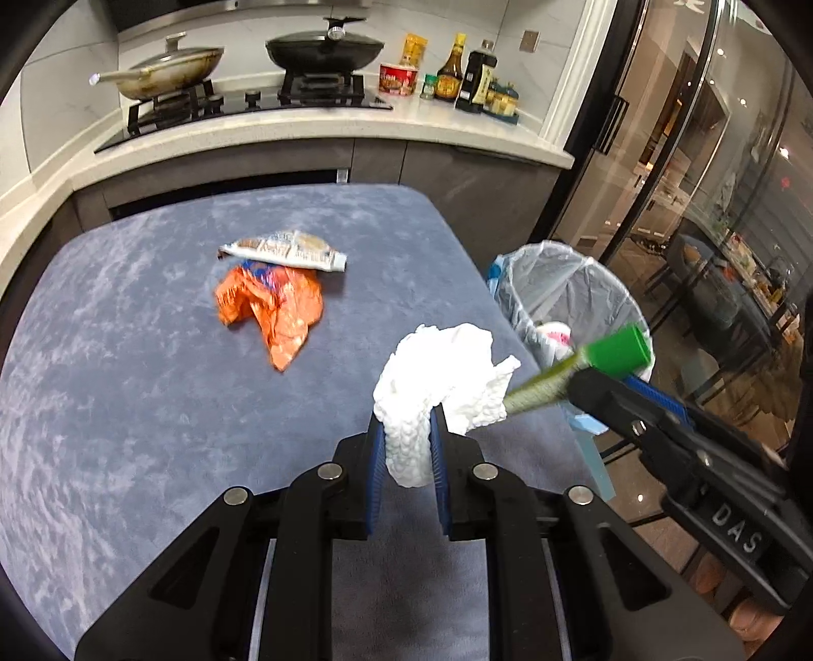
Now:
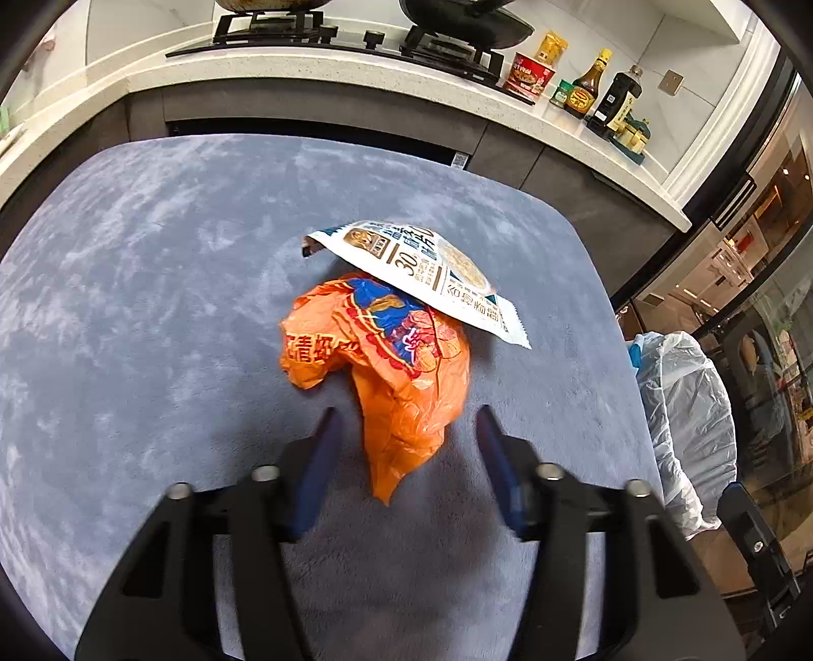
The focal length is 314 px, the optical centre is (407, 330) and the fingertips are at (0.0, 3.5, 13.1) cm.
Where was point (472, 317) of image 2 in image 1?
[309, 264]
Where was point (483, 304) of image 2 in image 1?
[319, 257]
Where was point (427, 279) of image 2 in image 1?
[282, 253]
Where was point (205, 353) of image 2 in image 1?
[180, 330]
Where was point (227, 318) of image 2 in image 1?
[189, 310]
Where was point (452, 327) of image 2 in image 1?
[300, 273]
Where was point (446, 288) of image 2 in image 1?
[294, 254]
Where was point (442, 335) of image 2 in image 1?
[293, 277]
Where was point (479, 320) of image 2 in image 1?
[313, 264]
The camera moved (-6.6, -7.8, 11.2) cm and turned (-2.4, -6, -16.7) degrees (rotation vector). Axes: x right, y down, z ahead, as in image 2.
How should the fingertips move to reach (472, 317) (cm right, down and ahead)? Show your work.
Match in image 1: (309, 264)
Lens distortion: too large to triangulate
Depth by eye ≈ 14.0 cm
Right of the camera = (x − centre x) × depth / focal length = (472 − 407) × 14.0 / 314 = 2.9 cm
Down from the camera = (y − centre y) × depth / focal length = (317 − 330) × 14.0 / 314 = -0.6 cm
Offset = (right, down, depth) − fingertips = (2.9, -0.6, 14.0) − (0.0, 3.5, 13.1) = (2.9, -4.1, 0.9) cm
Between the fingers? no
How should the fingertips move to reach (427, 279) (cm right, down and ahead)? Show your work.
Match in image 1: (282, 253)
Lens distortion: too large to triangulate
Depth by eye ≈ 14.2 cm
Right of the camera = (x − centre x) × depth / focal length = (427 − 407) × 14.2 / 314 = 0.9 cm
Down from the camera = (y − centre y) × depth / focal length = (279 − 330) × 14.2 / 314 = -2.3 cm
Offset = (right, down, depth) − fingertips = (0.9, -2.3, 14.2) − (0.0, 3.5, 13.1) = (0.9, -5.8, 1.1) cm
Between the fingers? no
